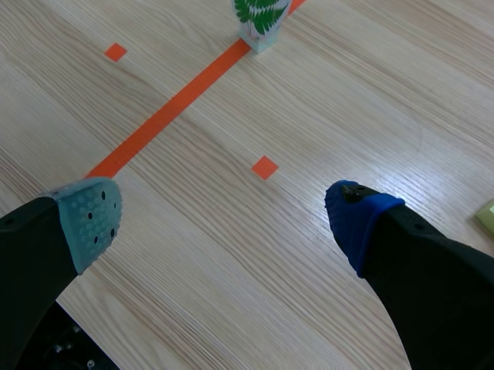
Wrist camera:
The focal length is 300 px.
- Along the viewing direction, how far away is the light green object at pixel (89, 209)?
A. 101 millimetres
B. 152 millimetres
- A.
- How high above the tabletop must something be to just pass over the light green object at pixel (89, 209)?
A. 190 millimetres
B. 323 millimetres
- A.
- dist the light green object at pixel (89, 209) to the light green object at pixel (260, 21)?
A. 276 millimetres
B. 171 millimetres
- A.
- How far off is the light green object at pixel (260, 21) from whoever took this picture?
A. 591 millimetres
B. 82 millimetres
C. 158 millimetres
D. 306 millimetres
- D.
